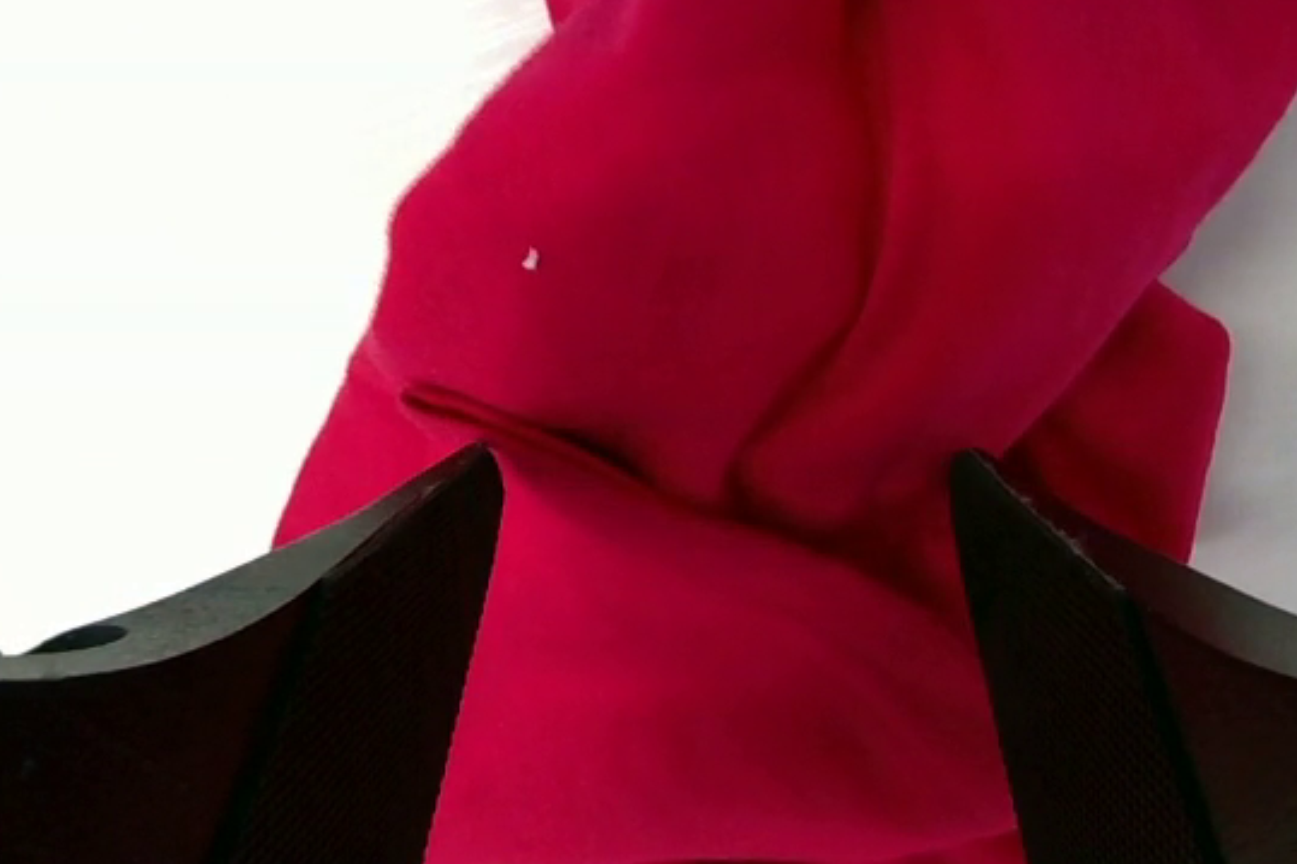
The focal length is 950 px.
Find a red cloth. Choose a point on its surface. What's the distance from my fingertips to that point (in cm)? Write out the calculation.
Where the fingertips would meet: at (719, 464), depth ≈ 14.9 cm
Red cloth: at (913, 63), depth ≈ 12.9 cm
Ahead = object depth − fingertip depth = 12.9 − 14.9 = -2.0 cm
Right of the fingertips ≈ 2.7 cm
Down from the fingertips ≈ -5.7 cm
Total distance = √(ahead² + right² + down²) = √((-2.0)² + 2.7² + (-5.7)²) = 6.6 cm
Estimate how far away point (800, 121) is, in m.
0.127
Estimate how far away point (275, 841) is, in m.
0.079
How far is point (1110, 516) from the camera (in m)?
0.160
